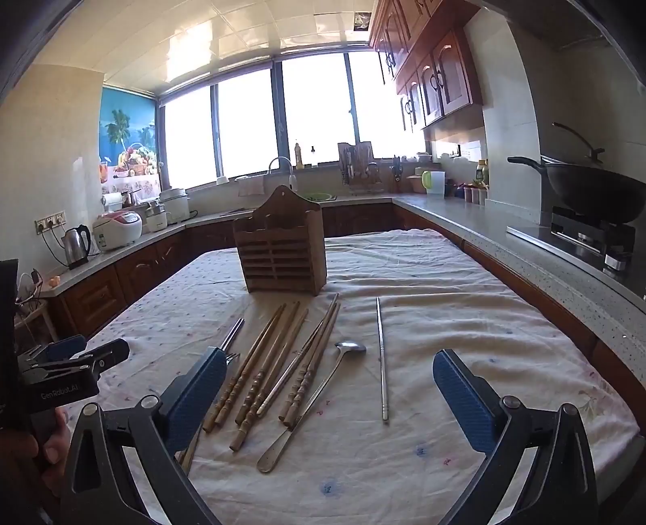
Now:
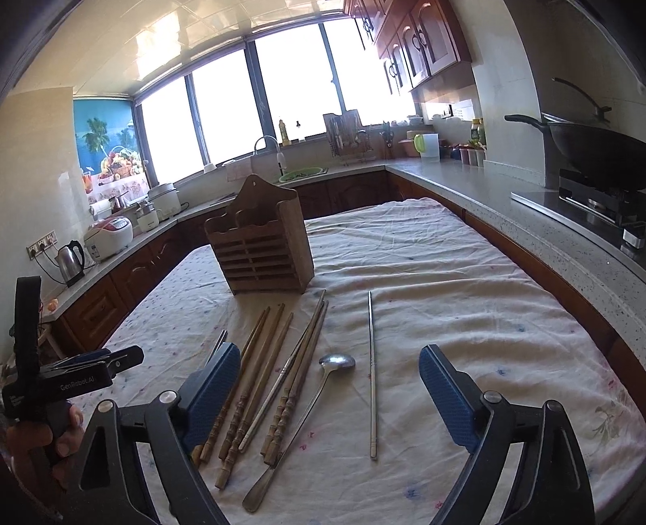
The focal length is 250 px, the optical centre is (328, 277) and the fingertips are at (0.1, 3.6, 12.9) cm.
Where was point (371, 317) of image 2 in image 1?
[379, 316]
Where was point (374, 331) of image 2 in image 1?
[382, 326]
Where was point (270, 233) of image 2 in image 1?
[296, 237]
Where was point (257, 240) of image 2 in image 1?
[282, 242]
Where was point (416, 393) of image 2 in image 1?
[420, 373]
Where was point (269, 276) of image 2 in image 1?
[287, 277]
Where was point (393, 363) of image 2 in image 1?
[399, 350]
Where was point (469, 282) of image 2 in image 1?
[465, 295]
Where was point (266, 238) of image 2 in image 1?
[291, 241]
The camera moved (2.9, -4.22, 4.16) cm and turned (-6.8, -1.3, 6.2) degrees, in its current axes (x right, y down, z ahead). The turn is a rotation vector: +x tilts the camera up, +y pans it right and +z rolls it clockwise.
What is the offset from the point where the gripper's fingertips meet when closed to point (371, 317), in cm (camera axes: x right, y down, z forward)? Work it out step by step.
In image 1: (379, 316)
Lens distortion: small
Without the rotation = (379, 316) rotated by (6.8, 1.3, -6.2) degrees = (387, 280)
Shift in y = 280 - 317 = -37 px
Pixels from centre = 280 - 277 = 3 px
Depth = (focal length * move down - pixels from centre * move ahead) / shift = (250 * (-4.22) - 3 * 4.16) / (-37) = (-1055 - 12.48) / (-37) = -1067.48 / (-37) = 28.9 cm
Right of the camera: about 5.1 cm
Down from the camera: about 4.8 cm
Offset = (right, down, depth) - fingertips = (5.1, 4.8, 28.9) - (0.1, 3.6, 12.9) = (5.0, 1.2, 16.0) cm
Between the fingers? no
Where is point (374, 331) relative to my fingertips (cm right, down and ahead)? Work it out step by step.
In image 1: (382, 326)
Lens distortion: small
Without the rotation = (382, 326) rotated by (6.8, 1.3, -6.2) degrees = (390, 290)
Shift in y = 290 - 331 = -41 px
Pixels from centre = 290 - 277 = 13 px
Depth = (focal length * move down - pixels from centre * move ahead) / shift = (250 * (-4.22) - 13 * 4.16) / (-41) = (-1055 - 54.08) / (-41) = -1109.08 / (-41) = 27.1 cm
Right of the camera: about 5.2 cm
Down from the camera: about 6.1 cm
Offset = (right, down, depth) - fingertips = (5.2, 6.1, 27.1) - (0.1, 3.6, 12.9) = (5.1, 2.5, 14.2) cm
Between the fingers? no
